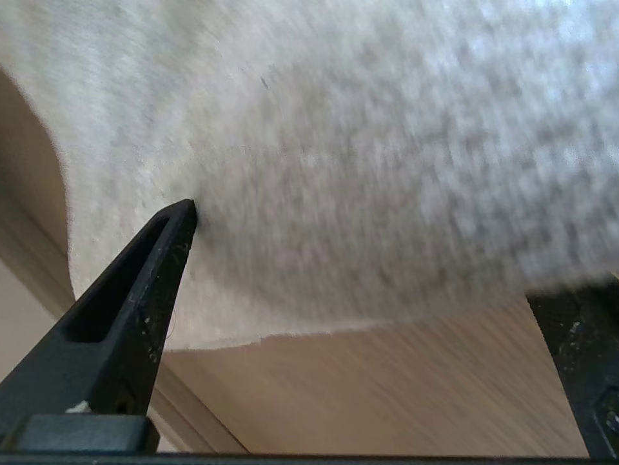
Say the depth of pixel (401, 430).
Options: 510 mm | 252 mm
252 mm

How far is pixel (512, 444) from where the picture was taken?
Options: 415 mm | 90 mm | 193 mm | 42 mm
193 mm

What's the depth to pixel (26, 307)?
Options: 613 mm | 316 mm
613 mm

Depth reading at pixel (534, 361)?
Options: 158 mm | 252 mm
158 mm

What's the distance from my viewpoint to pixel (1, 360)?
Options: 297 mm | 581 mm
581 mm

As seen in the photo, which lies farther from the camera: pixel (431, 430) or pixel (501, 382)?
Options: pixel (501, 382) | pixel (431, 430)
pixel (431, 430)

